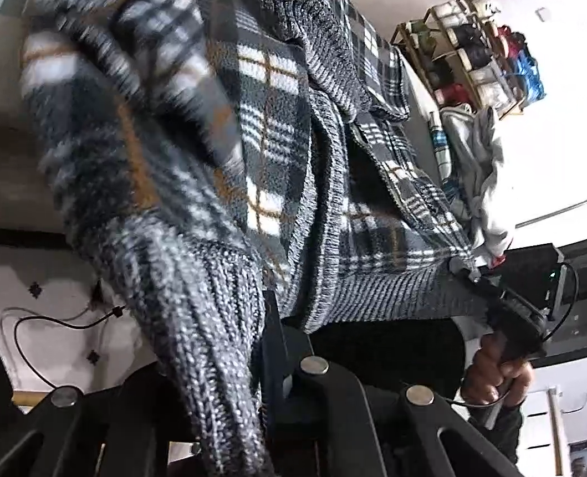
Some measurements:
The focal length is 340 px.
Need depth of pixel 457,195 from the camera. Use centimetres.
51.5 cm

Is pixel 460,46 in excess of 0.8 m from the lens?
Yes

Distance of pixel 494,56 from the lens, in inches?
49.9 in

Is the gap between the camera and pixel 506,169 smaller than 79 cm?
Yes

